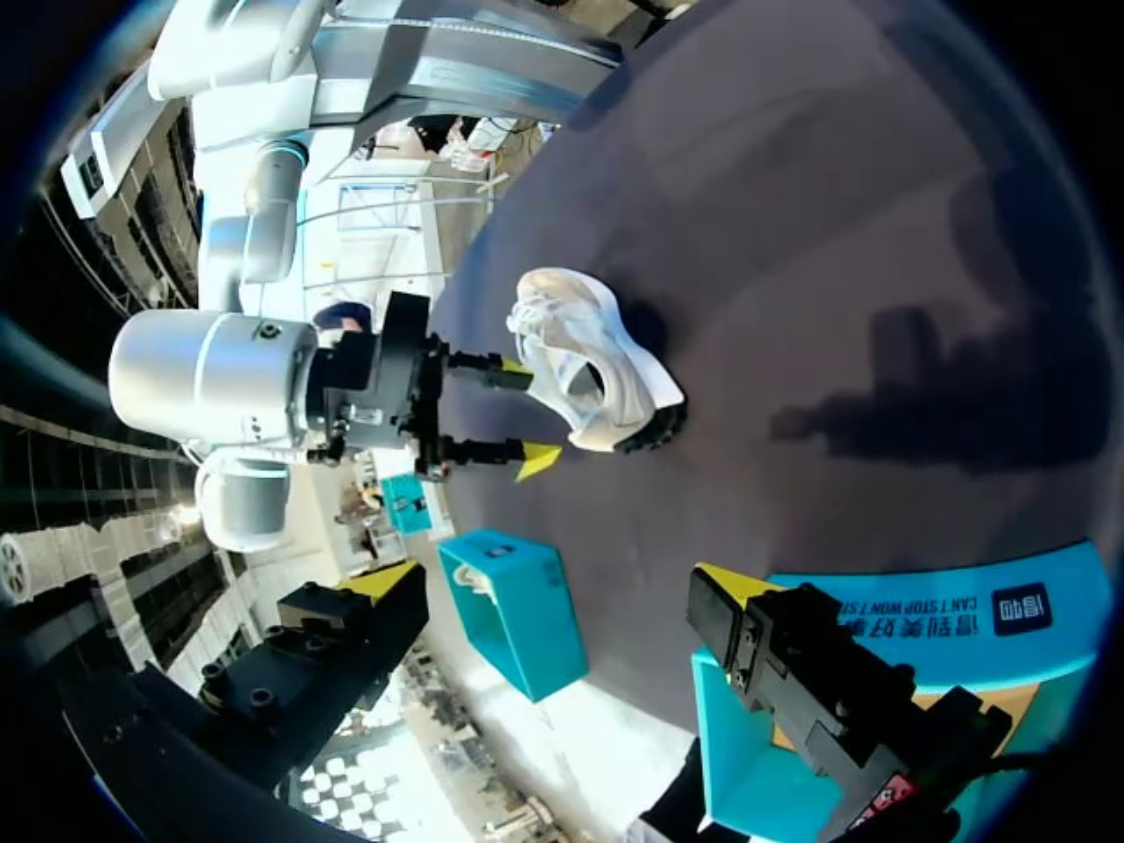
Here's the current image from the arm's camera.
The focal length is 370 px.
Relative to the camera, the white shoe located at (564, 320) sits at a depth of 39.0 centimeters.
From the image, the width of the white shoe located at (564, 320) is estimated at 13.3 centimeters.
